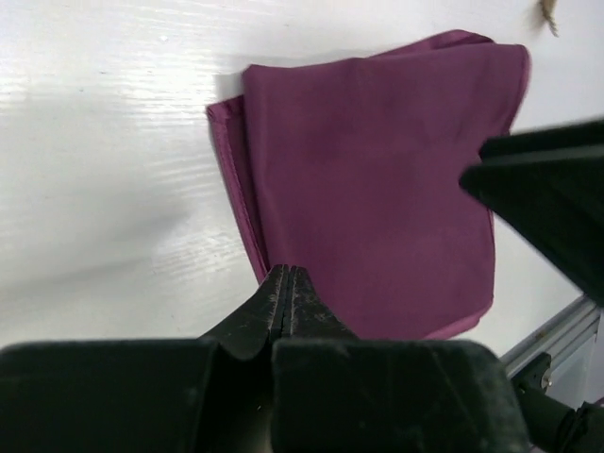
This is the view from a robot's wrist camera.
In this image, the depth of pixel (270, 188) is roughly 20.5cm.
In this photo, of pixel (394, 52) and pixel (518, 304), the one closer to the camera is pixel (394, 52).
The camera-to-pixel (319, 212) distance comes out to 23.1cm.
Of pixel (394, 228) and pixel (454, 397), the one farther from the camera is pixel (394, 228).
